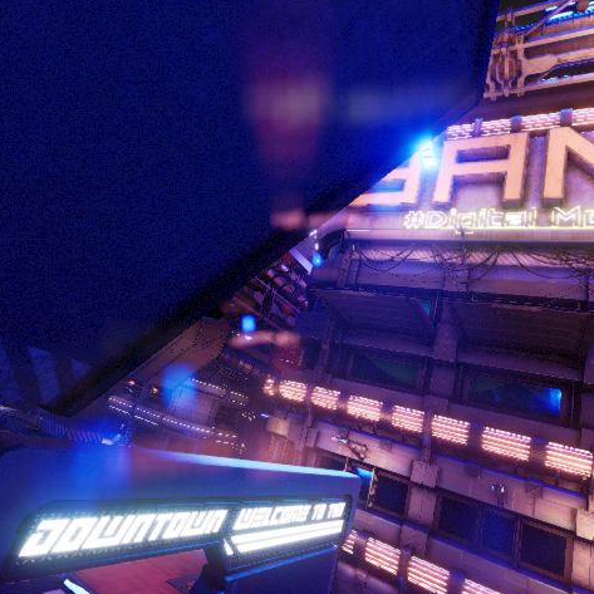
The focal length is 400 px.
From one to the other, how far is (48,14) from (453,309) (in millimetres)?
13405

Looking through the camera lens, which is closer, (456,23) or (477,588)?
(456,23)

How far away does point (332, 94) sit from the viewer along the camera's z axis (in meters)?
2.79

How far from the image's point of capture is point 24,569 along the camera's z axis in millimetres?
2059

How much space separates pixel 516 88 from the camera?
692 inches

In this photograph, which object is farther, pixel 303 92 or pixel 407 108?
pixel 407 108

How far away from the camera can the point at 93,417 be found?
2639cm

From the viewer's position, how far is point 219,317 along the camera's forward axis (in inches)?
185

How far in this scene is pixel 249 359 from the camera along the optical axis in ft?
124

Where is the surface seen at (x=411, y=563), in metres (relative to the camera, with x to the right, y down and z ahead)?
(3.75, 8.78, 13.61)

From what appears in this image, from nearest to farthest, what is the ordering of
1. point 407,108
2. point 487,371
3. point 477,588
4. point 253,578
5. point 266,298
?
point 407,108 < point 253,578 < point 477,588 < point 487,371 < point 266,298

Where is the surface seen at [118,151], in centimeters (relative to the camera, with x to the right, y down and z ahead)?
(-111, -91, 245)

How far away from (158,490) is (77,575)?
1769 centimetres

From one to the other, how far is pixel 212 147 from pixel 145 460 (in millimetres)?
2123

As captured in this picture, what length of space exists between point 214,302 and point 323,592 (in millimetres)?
4160

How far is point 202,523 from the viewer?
3.23 metres

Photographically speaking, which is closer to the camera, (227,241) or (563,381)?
(227,241)

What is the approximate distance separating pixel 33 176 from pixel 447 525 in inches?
666

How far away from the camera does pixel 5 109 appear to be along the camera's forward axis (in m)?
2.05

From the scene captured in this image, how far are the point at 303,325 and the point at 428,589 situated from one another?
11471mm

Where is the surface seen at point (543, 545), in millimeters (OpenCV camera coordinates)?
(7996, 8086, 13510)

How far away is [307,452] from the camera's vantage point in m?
17.7

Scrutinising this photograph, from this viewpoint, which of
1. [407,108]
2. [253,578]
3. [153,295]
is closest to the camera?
[407,108]
